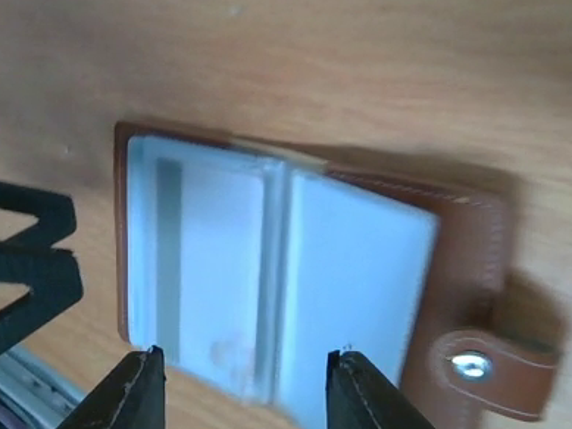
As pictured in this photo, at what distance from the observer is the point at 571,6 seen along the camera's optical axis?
150 millimetres

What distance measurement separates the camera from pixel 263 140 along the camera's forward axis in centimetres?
20.8

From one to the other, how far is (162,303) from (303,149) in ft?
0.297

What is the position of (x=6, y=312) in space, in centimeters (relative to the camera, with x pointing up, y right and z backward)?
(-3.0, -8.4, -17.0)

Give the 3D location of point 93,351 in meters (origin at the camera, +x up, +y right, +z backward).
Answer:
(-0.069, -0.098, -0.290)

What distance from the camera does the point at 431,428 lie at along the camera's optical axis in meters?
0.070

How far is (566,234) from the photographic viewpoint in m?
0.164

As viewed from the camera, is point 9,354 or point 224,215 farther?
point 9,354

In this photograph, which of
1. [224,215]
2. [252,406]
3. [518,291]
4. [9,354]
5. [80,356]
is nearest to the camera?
[518,291]

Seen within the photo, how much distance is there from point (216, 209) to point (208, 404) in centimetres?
9.4

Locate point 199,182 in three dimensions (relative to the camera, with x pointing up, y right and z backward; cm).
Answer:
(1.2, -3.3, -21.5)

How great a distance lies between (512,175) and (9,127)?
9.53 inches

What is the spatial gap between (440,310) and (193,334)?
101mm

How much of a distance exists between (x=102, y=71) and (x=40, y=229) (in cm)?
7.3

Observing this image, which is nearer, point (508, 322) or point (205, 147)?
point (508, 322)

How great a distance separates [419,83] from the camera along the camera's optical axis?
175mm

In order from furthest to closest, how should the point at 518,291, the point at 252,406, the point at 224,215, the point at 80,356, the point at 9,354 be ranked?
the point at 9,354 → the point at 80,356 → the point at 252,406 → the point at 224,215 → the point at 518,291

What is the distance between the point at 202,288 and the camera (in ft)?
0.737

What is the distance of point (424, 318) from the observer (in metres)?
0.179

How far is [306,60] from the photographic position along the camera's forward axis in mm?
192

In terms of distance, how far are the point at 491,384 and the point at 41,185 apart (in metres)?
0.223

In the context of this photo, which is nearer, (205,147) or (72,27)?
(205,147)

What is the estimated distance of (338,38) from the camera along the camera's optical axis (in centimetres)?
18.5
